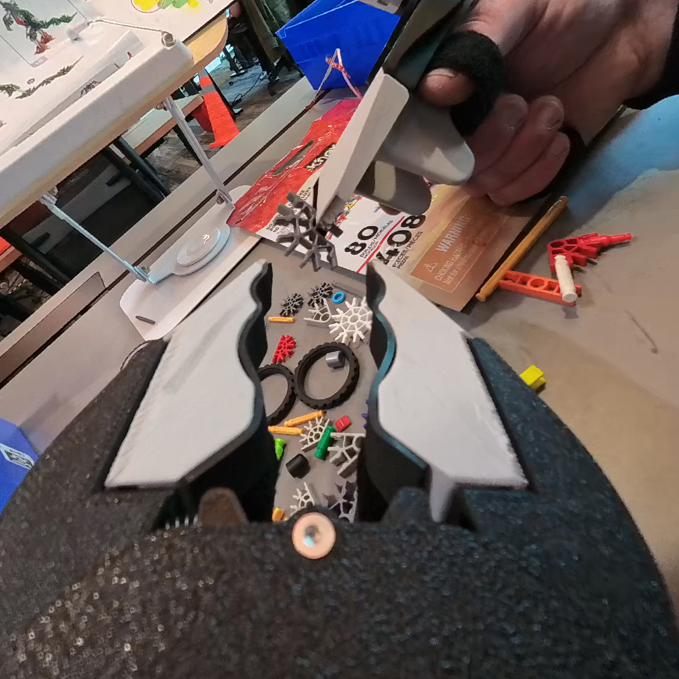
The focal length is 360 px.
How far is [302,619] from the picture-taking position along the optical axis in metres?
0.047

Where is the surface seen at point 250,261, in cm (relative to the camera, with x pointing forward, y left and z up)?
(35.9, 9.1, 8.2)

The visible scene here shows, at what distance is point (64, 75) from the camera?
0.854 ft

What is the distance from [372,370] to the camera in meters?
0.222

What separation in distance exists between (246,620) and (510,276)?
0.680ft

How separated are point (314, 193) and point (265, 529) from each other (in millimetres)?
138

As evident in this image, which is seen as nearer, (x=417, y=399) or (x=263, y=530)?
(x=263, y=530)

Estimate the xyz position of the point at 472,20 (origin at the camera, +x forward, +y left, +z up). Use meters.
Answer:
(0.143, -0.056, 0.136)

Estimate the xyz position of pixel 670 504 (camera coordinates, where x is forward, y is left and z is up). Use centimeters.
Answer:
(13.7, -11.3, -5.5)

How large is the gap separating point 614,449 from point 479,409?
0.362 ft

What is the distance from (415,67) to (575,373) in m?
0.149

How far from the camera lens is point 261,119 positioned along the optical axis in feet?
2.090

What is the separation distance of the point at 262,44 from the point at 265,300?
4.404m

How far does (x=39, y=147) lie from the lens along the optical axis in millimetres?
252

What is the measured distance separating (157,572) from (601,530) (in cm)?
6.4

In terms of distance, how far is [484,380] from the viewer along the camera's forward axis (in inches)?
3.32

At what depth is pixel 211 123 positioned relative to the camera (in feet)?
9.978

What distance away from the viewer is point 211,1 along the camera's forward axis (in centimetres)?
29.6

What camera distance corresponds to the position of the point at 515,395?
8.2 cm
